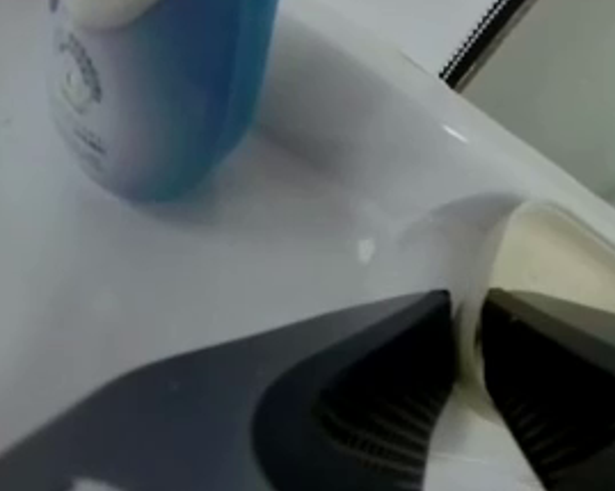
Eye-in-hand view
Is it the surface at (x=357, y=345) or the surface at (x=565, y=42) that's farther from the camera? The surface at (x=565, y=42)
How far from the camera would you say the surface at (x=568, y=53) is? Approximately 19 centimetres
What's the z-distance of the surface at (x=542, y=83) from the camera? Approximately 22 centimetres
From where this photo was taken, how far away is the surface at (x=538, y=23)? Approximately 18 centimetres
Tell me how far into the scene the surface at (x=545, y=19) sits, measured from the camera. Approximately 18 centimetres
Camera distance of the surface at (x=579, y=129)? Approximately 23 centimetres
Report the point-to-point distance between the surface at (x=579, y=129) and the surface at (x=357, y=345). Approximately 29 centimetres
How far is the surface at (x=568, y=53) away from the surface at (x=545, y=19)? Approximately 4 centimetres
